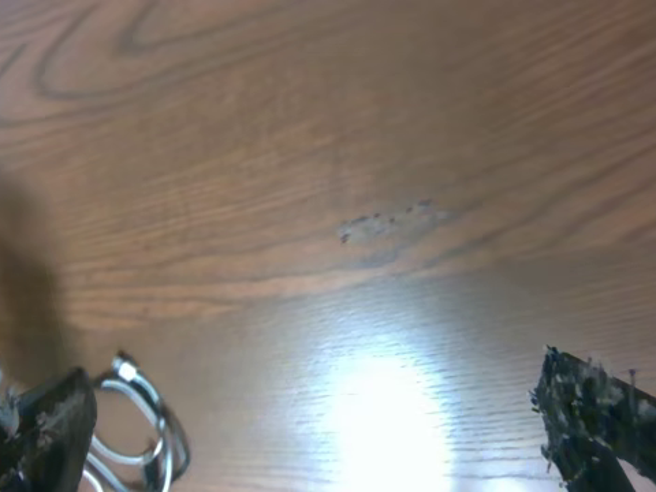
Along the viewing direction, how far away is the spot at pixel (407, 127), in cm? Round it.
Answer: 32 centimetres.
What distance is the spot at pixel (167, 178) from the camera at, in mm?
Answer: 382 millimetres.
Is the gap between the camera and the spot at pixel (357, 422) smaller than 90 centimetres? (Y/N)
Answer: Y.
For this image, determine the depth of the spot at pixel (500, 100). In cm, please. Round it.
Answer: 30 centimetres.
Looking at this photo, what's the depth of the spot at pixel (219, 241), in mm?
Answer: 378 millimetres.
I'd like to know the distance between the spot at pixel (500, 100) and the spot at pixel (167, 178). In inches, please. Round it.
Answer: 11 inches.
